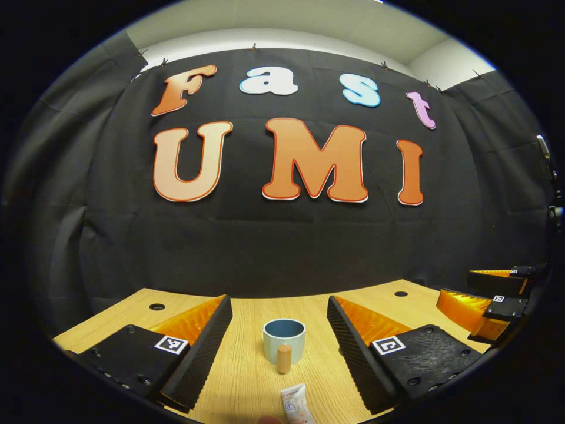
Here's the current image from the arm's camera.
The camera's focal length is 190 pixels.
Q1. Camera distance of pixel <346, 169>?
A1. It's roughly 0.587 meters from the lens.

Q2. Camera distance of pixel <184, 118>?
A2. It's roughly 0.551 meters from the lens.

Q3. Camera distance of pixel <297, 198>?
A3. It's roughly 0.582 meters from the lens.

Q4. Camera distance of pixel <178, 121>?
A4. It's roughly 0.550 meters from the lens.

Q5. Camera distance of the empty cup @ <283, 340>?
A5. It's roughly 0.242 meters from the lens.

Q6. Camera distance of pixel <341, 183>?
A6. It's roughly 0.586 meters from the lens.

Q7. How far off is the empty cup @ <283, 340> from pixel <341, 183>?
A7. I get 0.523 meters.

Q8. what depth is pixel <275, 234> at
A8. Estimated at 0.581 meters.

